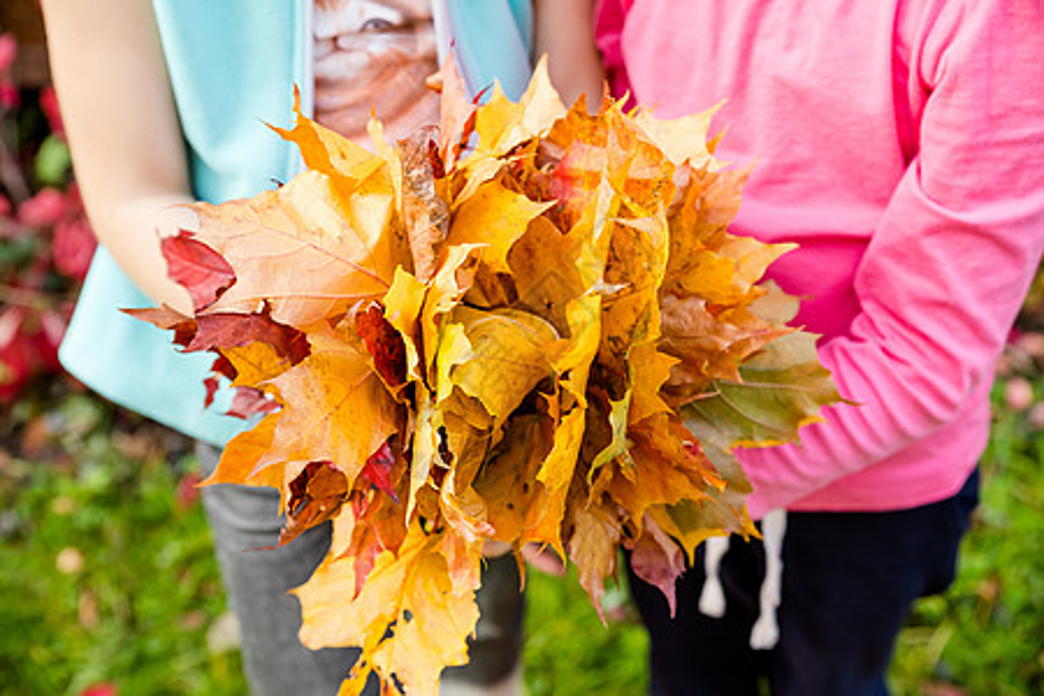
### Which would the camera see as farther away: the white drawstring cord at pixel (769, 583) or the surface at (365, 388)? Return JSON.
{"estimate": "white drawstring cord at pixel (769, 583)"}

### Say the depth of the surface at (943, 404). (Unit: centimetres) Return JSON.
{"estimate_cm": 80.9}

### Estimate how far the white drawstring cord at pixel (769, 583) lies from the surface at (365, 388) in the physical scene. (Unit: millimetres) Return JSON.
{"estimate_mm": 375}

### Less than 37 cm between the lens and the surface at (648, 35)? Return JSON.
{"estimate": false}

